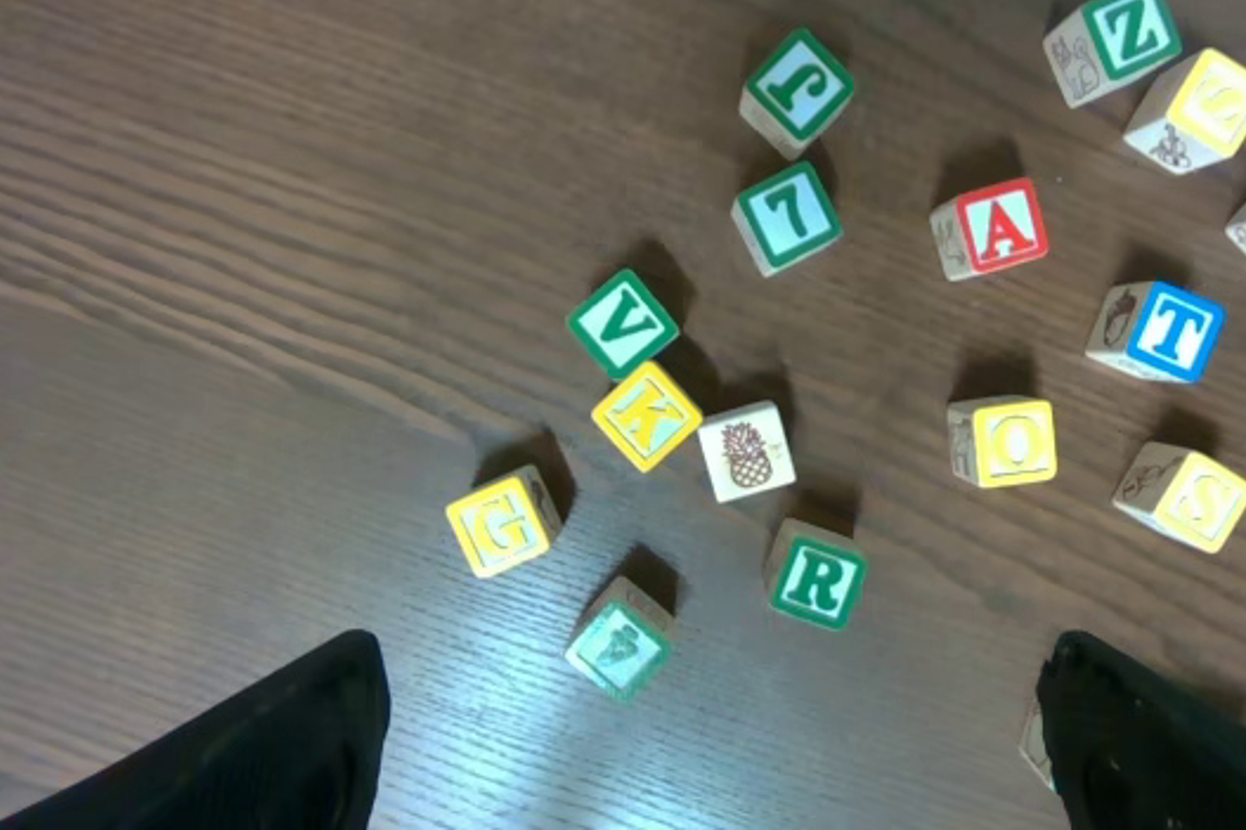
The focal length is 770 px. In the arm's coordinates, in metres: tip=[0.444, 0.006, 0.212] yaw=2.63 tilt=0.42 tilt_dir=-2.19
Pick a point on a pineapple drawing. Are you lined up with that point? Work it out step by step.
Pineapple drawing: pixel (741, 438)
Spot straight below the gripper: (677, 469)
Gap right in the picture: about 0.023 m
Gap up in the picture: about 0.015 m
Picture right, in the arm's axes = (cos(yaw), sin(yaw)) = (cos(2.63), sin(2.63)) = (-0.872, 0.490)
Picture up, in the arm's axes = (-sin(yaw), cos(yaw)) = (-0.490, -0.872)
Move = gap right * picture right + gap up * picture up = 0.023 * (-0.872, 0.490) + 0.015 * (-0.490, -0.872) = (-0.027, -0.002) m
Goal = tip + move = (0.444, 0.006) + (-0.027, -0.002) = (0.417, 0.004) m
Distance to move = sqrt((-0.027)^2 + (-0.002)^2) = 0.027 m
Lined up (within 0.02 m)? 0.027 >= 0.02, so no
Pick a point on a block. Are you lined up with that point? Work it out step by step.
Block: pixel (646, 417)
Spot straight below the gripper: (677, 469)
Gap right in the picture: about -0.011 m
Gap up in the picture: about 0.022 m
Picture right, in the arm's axes = (cos(yaw), sin(yaw)) = (cos(2.63), sin(2.63)) = (-0.872, 0.490)
Picture up, in the arm's axes = (-sin(yaw), cos(yaw)) = (-0.490, -0.872)
Move = gap right * picture right + gap up * picture up = -0.011 * (-0.872, 0.490) + 0.022 * (-0.490, -0.872) = (-0.001, -0.025) m
Goal = tip + move = (0.444, 0.006) + (-0.001, -0.025) = (0.443, -0.019) m
Distance to move = sqrt((-0.001)^2 + (-0.025)^2) = 0.025 m
Lined up (within 0.02 m)? 0.025 >= 0.02, so no
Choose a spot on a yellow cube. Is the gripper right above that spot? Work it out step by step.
Yellow cube: pixel (1003, 452)
Spot straight below the gripper: (677, 469)
Gap right in the picture: about 0.120 m
Gap up in the picture: about 0.010 m
Picture right, in the arm's axes = (cos(yaw), sin(yaw)) = (cos(2.63), sin(2.63)) = (-0.872, 0.490)
Picture up, in the arm's axes = (-sin(yaw), cos(yaw)) = (-0.490, -0.872)
Move = gap right * picture right + gap up * picture up = 0.120 * (-0.872, 0.490) + 0.010 * (-0.490, -0.872) = (-0.110, 0.050) m
Goal = tip + move = (0.444, 0.006) + (-0.110, 0.050) = (0.334, 0.056) m
Distance to move = sqrt((-0.110)^2 + 0.050^2) = 0.121 m
Lined up (within 0.02 m)? 0.121 >= 0.02, so no
